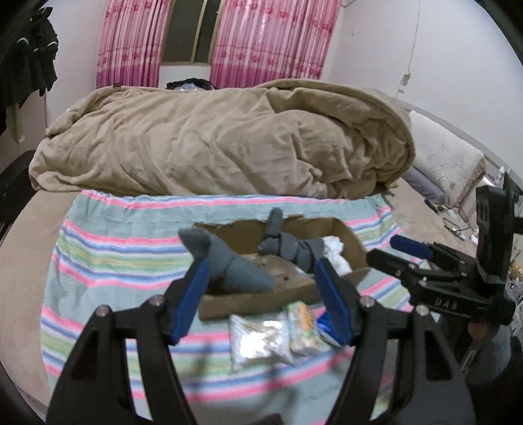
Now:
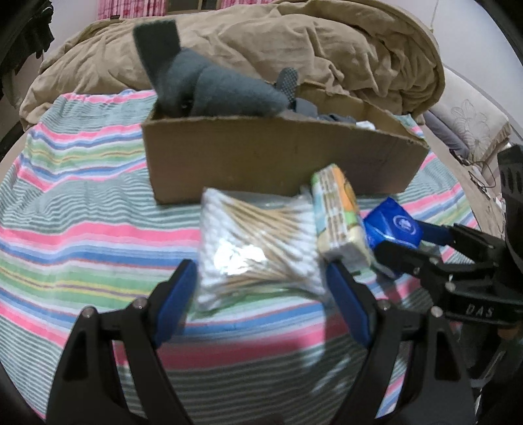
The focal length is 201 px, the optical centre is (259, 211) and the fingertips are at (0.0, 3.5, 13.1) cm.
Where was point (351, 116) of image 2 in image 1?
[321, 235]
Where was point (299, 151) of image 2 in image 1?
[281, 298]
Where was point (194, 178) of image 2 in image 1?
[224, 311]
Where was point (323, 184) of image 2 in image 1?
[294, 314]
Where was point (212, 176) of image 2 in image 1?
[234, 310]
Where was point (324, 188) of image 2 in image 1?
[294, 316]
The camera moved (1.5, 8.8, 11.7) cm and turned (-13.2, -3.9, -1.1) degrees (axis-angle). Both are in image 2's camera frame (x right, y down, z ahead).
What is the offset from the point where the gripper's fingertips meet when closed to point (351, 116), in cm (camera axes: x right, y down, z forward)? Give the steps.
Same point in image 1: (321, 235)
Lens distortion: too large to triangulate
Estimated depth ≈ 22.9 cm
Right of the camera ≈ 12.5 cm
Down from the camera ≈ -12.9 cm
Offset = (right, down, depth) − fingertips = (12.5, -12.9, 22.9) − (0.0, 3.5, 13.1) = (12.5, -16.4, 9.8) cm
Would closing now pinch that exact spot? no
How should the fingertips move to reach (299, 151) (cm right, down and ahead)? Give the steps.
Same point in image 1: (281, 298)
Lens distortion: too large to triangulate
Estimated depth ≈ 12.1 cm
Right of the camera ≈ 2.5 cm
Down from the camera ≈ -3.8 cm
Offset = (right, down, depth) − fingertips = (2.5, -3.8, 12.1) − (0.0, 3.5, 13.1) = (2.5, -7.3, -1.0) cm
Would closing now pinch that exact spot? no
